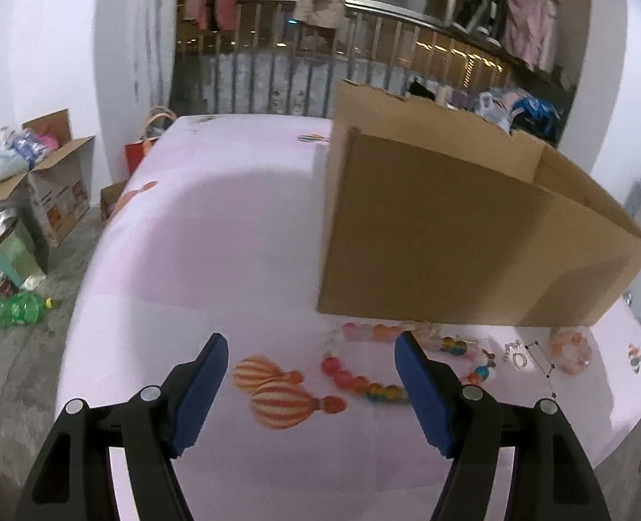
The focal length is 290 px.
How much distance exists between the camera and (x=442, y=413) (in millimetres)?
67

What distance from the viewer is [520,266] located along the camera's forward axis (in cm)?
15.1

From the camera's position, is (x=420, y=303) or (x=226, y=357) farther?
(x=420, y=303)

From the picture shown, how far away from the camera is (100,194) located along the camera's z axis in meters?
0.869

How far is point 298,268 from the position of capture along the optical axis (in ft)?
0.692

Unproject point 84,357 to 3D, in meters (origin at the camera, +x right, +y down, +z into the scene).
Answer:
(-0.148, 0.060, 0.126)

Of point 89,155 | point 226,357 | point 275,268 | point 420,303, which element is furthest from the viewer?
point 89,155

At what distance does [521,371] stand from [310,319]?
163 millimetres

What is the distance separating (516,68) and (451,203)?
273.2cm

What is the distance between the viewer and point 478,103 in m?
1.057

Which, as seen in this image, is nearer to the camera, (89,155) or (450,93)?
(89,155)

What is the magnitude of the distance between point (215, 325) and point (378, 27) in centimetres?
238.1

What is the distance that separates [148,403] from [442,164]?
0.450 ft

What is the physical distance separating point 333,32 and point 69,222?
2131mm

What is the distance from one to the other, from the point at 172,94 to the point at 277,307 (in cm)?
253.6

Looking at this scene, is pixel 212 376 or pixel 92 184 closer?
pixel 212 376

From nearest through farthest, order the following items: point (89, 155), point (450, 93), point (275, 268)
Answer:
point (275, 268), point (89, 155), point (450, 93)

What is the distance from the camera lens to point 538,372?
0.161 meters

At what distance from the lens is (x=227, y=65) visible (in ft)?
5.971

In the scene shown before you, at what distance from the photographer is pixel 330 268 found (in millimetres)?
157

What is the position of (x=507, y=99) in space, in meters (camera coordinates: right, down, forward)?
(1.164, -0.999, 1.283)

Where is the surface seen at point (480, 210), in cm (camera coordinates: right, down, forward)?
(7.9, -2.5, 12.4)

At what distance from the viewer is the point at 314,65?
1.868 meters
